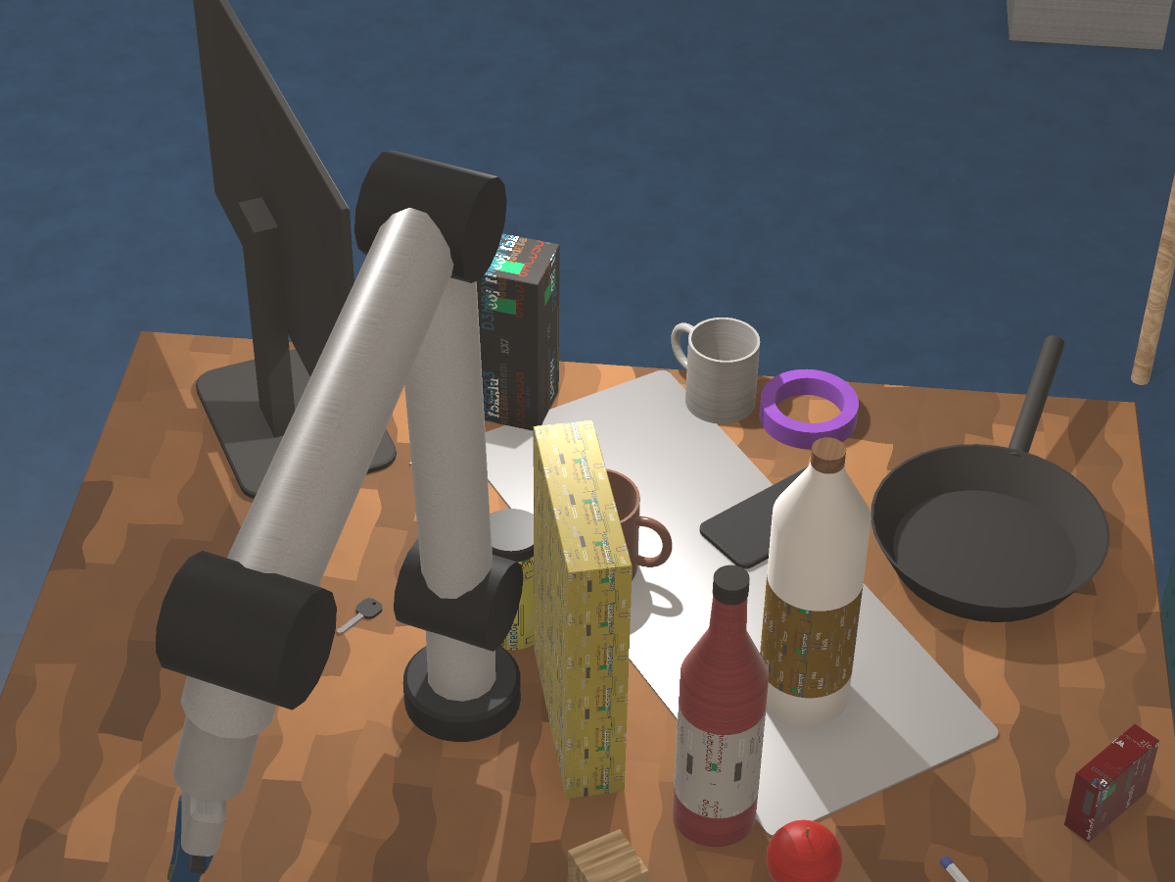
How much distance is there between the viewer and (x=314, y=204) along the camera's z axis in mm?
2155

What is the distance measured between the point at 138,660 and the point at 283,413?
0.34 m

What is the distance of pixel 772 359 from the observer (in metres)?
3.61

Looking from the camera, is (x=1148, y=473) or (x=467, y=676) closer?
(x=467, y=676)

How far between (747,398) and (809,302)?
4.000 ft

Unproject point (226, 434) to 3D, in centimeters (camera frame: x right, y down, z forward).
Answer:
(-38.5, -0.7, 250.2)

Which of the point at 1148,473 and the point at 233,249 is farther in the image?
the point at 233,249

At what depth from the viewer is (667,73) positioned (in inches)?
166.14

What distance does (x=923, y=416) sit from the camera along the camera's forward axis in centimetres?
255.5

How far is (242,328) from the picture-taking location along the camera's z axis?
3.65m

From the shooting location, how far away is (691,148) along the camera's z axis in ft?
13.26

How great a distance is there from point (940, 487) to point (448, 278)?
82.9cm

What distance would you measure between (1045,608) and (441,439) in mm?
691

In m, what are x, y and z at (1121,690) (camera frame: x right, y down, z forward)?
(0.514, 0.240, 2.254)

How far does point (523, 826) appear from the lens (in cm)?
211.9

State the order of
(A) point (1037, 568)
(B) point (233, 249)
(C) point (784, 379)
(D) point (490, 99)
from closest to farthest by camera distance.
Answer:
1. (A) point (1037, 568)
2. (C) point (784, 379)
3. (B) point (233, 249)
4. (D) point (490, 99)

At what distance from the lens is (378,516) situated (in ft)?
7.95
